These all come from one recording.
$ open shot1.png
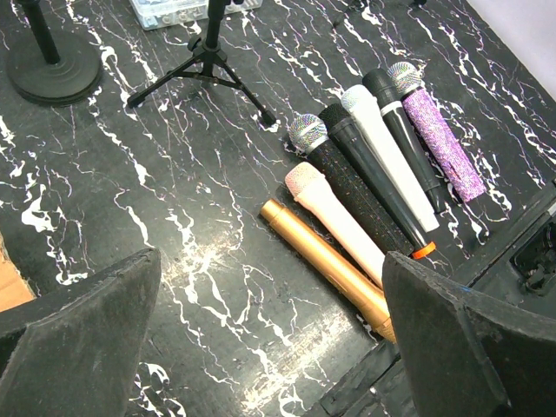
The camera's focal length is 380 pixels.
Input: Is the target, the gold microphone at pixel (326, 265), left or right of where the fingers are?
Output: right
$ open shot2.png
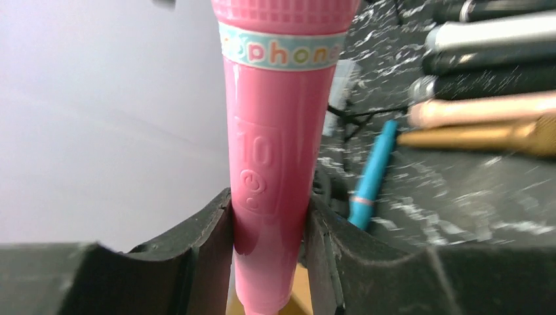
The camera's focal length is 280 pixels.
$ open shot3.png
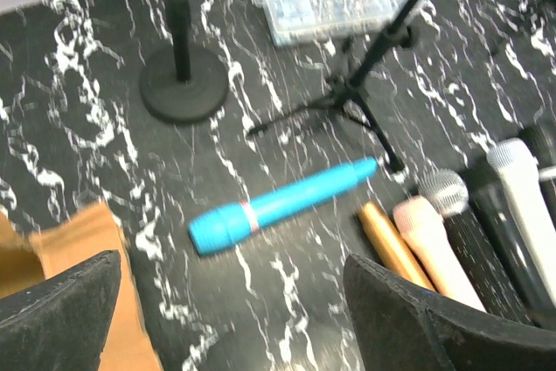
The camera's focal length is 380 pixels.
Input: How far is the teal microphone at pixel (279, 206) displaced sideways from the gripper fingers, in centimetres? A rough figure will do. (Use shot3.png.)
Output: 5 right
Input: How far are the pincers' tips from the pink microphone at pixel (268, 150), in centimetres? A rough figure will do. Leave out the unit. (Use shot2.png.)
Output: 6
